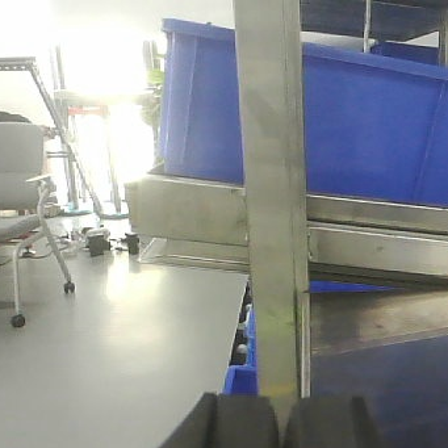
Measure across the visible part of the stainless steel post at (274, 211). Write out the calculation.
Real size ≈ 6.1 cm
Opposite edges: (247, 213), (304, 210)
Size in the image = √((304 − 247)² + (213 − 210)²) = 57 px
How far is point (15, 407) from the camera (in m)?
2.015
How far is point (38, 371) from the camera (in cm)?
226.3
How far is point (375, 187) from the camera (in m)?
0.799
